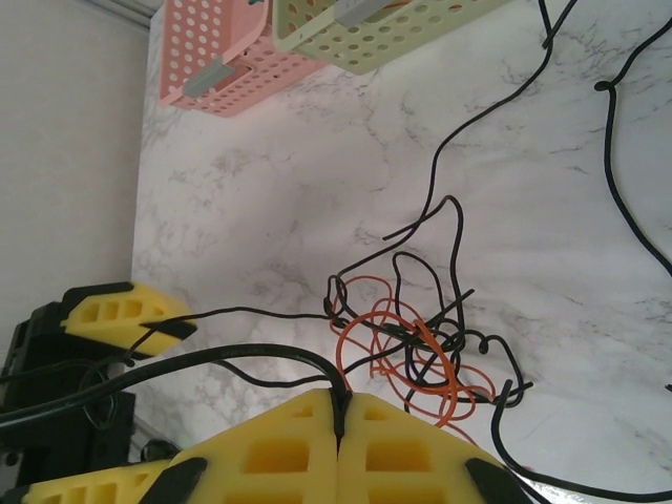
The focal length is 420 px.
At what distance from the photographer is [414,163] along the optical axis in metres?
0.301

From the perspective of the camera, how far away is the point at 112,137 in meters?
0.774

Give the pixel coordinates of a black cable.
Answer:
[264, 350]

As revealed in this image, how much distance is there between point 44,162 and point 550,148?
77.6cm

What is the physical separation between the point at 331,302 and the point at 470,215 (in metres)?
0.141

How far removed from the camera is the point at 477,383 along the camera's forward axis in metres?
0.253

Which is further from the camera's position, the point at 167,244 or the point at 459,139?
the point at 167,244

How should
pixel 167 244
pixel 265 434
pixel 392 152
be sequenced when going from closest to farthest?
1. pixel 265 434
2. pixel 392 152
3. pixel 167 244

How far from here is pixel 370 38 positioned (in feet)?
0.945

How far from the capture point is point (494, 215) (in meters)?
0.254

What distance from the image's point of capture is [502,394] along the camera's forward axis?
238 mm

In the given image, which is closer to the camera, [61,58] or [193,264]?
[193,264]

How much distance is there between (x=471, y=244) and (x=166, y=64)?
0.397 m

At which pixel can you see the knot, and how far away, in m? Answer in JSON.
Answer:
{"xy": [420, 348], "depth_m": 0.274}

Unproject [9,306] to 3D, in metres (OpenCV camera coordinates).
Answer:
(-0.519, 0.081, 0.653)

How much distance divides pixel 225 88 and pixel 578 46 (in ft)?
1.025

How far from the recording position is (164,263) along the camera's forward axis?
2.042ft

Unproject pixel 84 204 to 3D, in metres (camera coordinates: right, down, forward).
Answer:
(-0.450, -0.091, 0.735)

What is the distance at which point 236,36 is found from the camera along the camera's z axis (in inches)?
19.78
